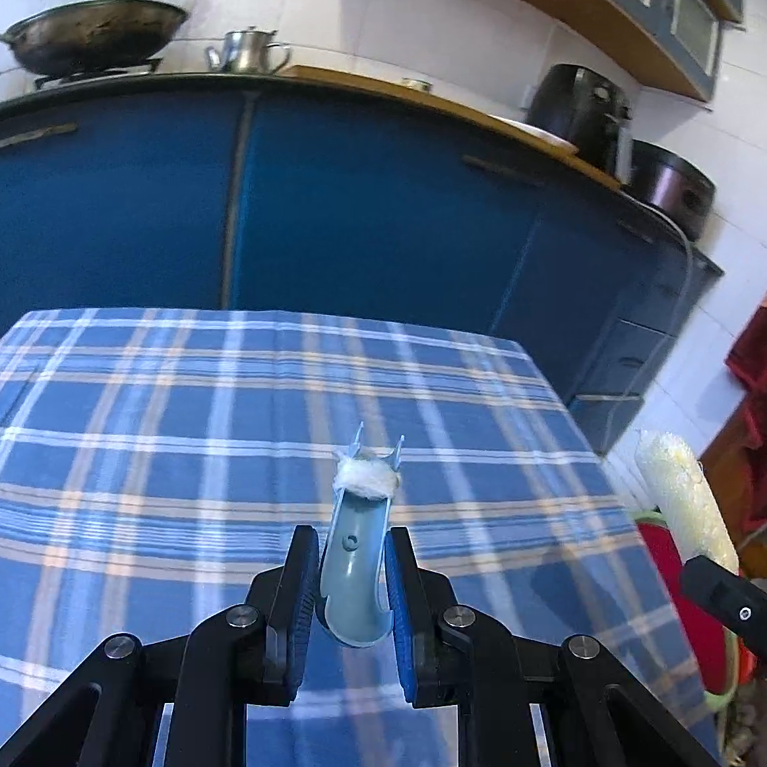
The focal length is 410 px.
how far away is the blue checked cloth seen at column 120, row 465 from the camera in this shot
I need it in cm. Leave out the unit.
21.5

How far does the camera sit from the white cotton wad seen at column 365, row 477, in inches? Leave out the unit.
5.1

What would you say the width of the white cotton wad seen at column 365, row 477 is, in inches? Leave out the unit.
0.5

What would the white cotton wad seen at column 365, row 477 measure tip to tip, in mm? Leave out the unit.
20

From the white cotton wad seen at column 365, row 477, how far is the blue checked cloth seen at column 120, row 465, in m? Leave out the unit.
0.167

